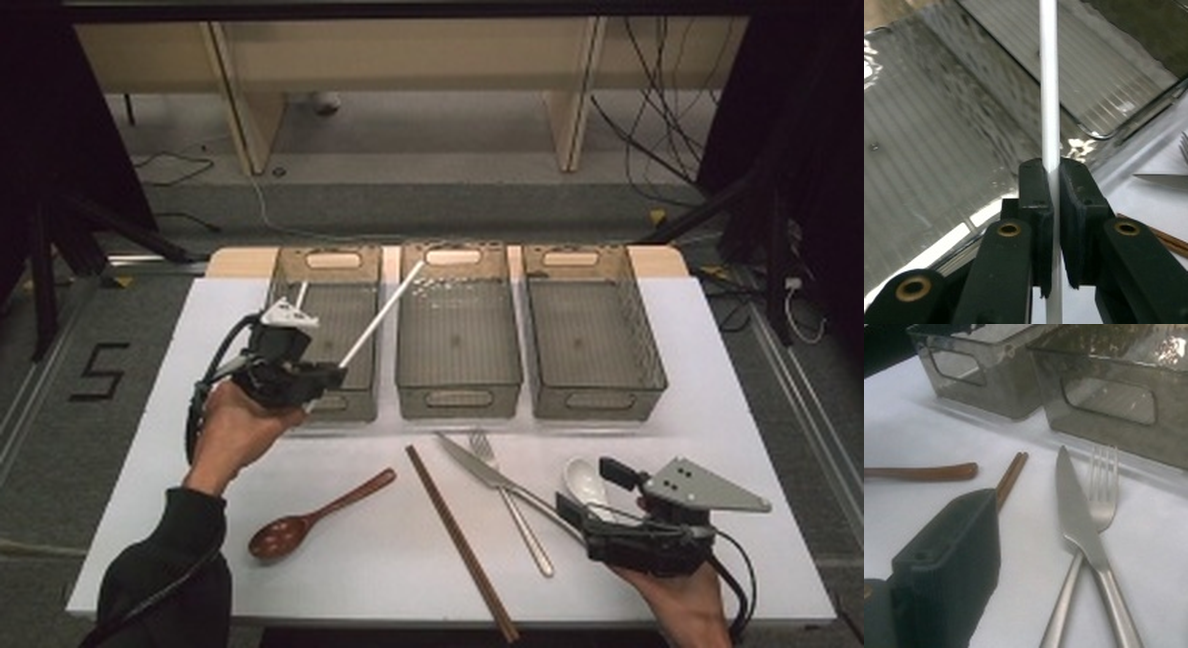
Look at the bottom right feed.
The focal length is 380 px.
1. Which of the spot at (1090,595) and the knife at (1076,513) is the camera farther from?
The knife at (1076,513).
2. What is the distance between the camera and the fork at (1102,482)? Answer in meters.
Roughly 0.270 m.
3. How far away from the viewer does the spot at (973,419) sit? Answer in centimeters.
Roughly 39.3 cm.
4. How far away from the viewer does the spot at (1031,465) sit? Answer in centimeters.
Roughly 31.0 cm.
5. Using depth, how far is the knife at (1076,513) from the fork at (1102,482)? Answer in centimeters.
Roughly 4.3 cm.
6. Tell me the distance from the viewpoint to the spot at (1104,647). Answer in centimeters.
Roughly 17.8 cm.
